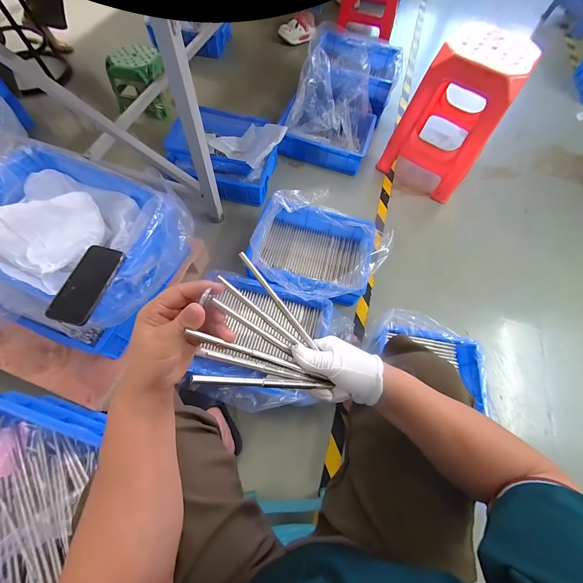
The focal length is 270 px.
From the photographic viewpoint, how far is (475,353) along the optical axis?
2.626 feet

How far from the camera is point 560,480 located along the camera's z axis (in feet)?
0.906

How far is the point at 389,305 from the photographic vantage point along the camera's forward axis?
1083mm

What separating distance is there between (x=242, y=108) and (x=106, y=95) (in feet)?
2.947

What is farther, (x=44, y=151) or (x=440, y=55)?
(x=440, y=55)

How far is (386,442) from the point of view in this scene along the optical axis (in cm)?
41.5

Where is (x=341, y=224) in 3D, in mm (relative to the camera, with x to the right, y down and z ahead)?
(178, -241, 975)

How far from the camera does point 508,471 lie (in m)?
0.291

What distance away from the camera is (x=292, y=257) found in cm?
102.9

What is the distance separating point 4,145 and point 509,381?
1.699 meters

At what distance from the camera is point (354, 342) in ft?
2.745

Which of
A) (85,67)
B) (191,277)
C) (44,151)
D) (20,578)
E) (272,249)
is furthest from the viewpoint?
(85,67)

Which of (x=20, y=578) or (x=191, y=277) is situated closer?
(x=20, y=578)

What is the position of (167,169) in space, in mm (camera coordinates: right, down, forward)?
(-418, -413, 918)

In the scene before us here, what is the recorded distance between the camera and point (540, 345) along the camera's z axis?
1005mm

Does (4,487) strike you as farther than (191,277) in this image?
No

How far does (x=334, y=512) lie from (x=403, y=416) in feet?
0.702

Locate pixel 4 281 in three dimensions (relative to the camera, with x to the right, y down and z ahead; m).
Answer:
(-0.566, -0.020, 0.536)

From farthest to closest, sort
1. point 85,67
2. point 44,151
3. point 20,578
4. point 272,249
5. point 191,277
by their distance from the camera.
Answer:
point 85,67 → point 272,249 → point 191,277 → point 44,151 → point 20,578

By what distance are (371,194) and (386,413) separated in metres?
1.124

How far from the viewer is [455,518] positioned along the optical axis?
33.0 cm

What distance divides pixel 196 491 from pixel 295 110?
138.7 cm

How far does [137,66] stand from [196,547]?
5.497ft
